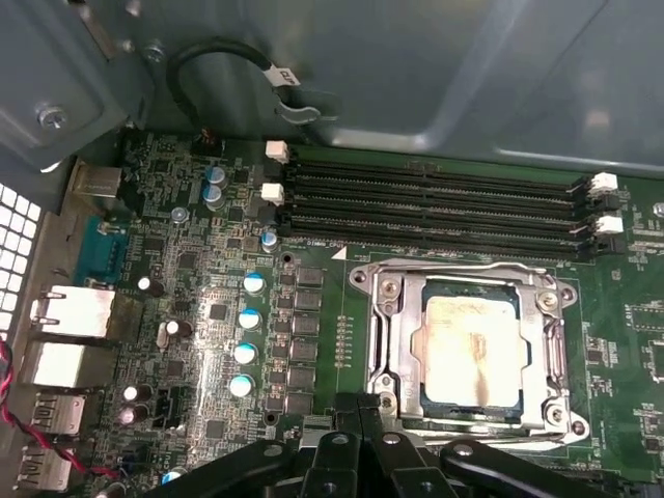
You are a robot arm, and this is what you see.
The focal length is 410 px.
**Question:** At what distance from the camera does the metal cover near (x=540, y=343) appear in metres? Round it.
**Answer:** 0.17

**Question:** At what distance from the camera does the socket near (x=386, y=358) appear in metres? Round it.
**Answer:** 0.17

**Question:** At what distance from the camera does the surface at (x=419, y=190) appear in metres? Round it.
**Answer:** 0.19

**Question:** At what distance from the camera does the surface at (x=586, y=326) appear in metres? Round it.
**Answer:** 0.18

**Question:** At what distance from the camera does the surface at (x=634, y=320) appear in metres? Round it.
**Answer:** 0.18

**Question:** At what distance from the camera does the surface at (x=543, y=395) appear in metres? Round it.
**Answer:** 0.17

